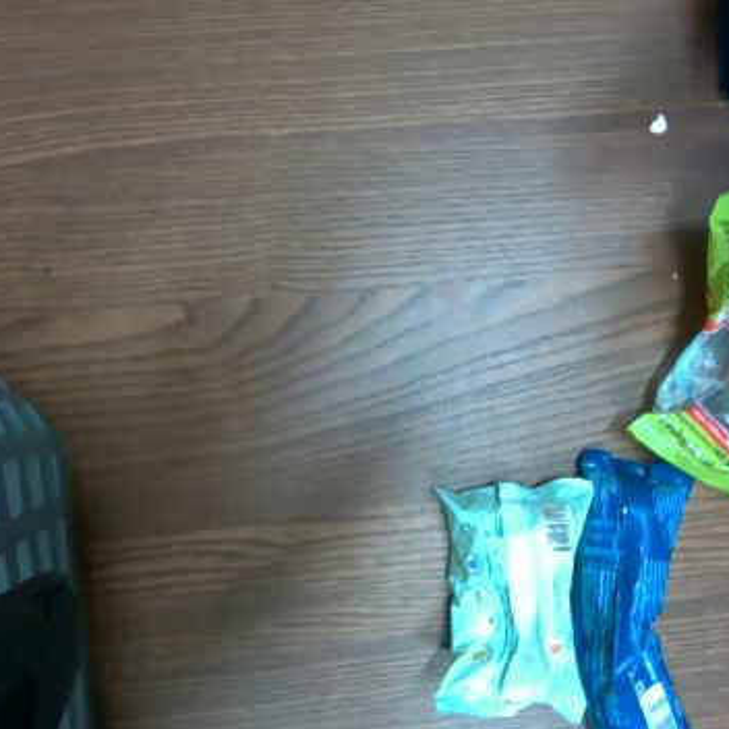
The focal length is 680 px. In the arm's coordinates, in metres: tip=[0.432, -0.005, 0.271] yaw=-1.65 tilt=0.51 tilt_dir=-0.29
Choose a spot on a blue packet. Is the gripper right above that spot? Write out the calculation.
Blue packet: pixel (630, 535)
Where the gripper would land: (361, 454)
Gap right in the image ≈ 0.142 m
Gap up in the image ≈ -0.041 m
Image right, in the arm's axes = (cos(yaw), sin(yaw)) = (cos(-1.65), sin(-1.65)) = (-0.079, -0.997)
Image up, in the arm's axes = (-sin(yaw), cos(yaw)) = (0.997, -0.079)
Move = gap right × image right + gap up × image up = 0.142 × (-0.079, -0.997) + (-0.041) × (0.997, -0.079) = (-0.052, -0.138) m
New position = tip + move = (0.432, -0.005) + (-0.052, -0.138) = (0.380, -0.143) m
Length of the move = √((-0.052)² + (-0.138)²) = 0.147 m
Lined up (within 0.02 m)? 0.147 ≥ 0.02, so no
